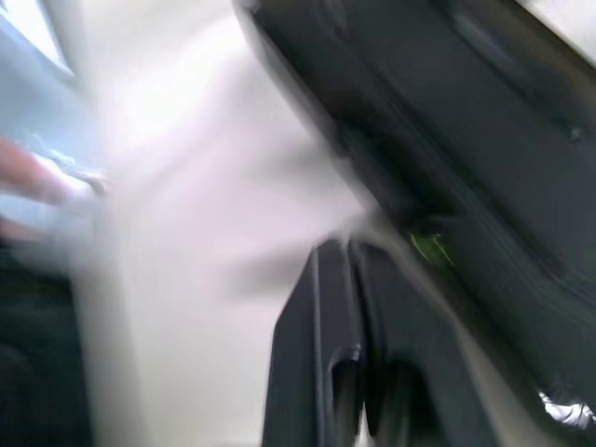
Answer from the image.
how far away is the spot at pixel (380, 389) from the camera in this shot
In mm, please. Roughly is fine.
Answer:
Approximately 61 mm.
is the spot at pixel (365, 277) further away than 36 mm from cam
Answer:
Yep.
Please tell me the depth of the spot at pixel (516, 245) as seen from the camera. In mm, please. Roughly is fine.
Answer:
Approximately 83 mm.
